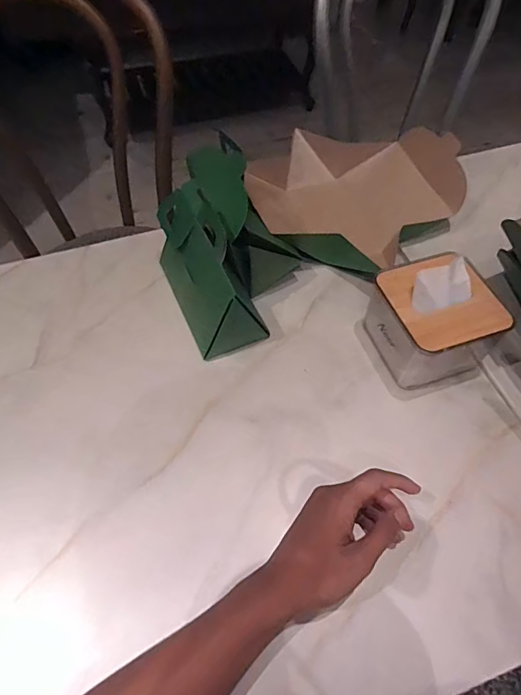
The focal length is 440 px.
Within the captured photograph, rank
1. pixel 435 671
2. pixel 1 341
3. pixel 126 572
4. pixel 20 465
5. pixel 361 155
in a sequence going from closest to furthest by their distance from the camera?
pixel 435 671
pixel 126 572
pixel 20 465
pixel 1 341
pixel 361 155

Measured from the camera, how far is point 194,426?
18.41 inches

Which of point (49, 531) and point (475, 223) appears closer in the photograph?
point (49, 531)

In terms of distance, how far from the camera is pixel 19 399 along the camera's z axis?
48.5 centimetres

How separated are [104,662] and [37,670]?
0.179 ft

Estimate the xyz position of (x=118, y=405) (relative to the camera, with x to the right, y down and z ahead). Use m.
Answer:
(-0.158, 0.064, 0.487)

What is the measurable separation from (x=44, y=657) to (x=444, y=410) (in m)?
0.439

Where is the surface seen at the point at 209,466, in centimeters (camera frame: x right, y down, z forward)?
(-5.2, 12.0, 44.6)

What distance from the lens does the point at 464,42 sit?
92.3 centimetres

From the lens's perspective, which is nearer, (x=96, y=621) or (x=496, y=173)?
(x=96, y=621)

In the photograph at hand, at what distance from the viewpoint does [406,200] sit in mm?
636

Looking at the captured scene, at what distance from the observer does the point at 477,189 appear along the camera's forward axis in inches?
25.93

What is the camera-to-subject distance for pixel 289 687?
348 millimetres

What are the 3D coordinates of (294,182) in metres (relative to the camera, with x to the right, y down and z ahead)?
(0.052, -0.256, 0.684)

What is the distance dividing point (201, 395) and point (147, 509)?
12.8 cm

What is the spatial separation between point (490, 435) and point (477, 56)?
876 millimetres

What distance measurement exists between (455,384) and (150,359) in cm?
35.0

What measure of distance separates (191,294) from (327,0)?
2.066 feet

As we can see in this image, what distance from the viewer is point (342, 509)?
0.350 meters

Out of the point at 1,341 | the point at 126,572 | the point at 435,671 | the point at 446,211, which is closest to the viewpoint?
the point at 435,671

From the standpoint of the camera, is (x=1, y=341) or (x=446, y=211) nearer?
(x=1, y=341)

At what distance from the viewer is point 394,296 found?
0.460 metres

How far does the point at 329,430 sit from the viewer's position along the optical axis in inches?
18.28
